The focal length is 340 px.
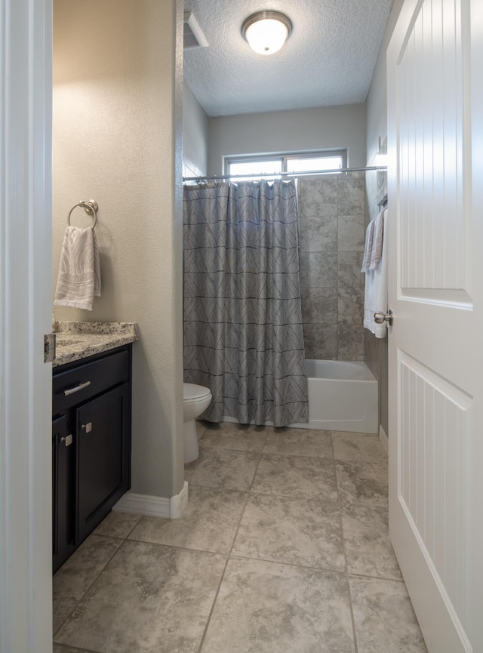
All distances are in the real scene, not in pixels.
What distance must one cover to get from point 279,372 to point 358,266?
51.7 inches

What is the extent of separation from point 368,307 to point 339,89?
2.00m

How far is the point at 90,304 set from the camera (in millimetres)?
1499

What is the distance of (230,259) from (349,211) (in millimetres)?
1285

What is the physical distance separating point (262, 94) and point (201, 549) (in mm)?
3437

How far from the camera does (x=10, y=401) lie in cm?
55

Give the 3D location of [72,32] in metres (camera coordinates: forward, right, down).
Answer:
(1.56, -0.78, -1.34)

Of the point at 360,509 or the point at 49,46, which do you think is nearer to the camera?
the point at 49,46

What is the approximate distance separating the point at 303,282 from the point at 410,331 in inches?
85.5

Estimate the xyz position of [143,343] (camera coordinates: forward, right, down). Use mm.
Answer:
(1546, -448, 79)

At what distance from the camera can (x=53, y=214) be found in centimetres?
162

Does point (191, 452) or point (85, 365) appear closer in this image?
point (85, 365)

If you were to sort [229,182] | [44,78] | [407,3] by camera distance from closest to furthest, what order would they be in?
[44,78]
[407,3]
[229,182]

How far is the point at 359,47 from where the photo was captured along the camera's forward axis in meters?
2.46

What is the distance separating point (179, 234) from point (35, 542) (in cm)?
126

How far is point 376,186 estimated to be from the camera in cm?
251

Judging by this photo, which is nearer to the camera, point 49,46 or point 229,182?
point 49,46

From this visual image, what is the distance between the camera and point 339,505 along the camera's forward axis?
1629 mm

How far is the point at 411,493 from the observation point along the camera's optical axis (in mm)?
1094

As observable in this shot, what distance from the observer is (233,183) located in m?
2.60

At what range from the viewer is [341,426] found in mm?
2541

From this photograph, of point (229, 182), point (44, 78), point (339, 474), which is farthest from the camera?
point (229, 182)

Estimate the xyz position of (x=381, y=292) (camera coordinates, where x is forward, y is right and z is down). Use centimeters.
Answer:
(214, 88, -21)
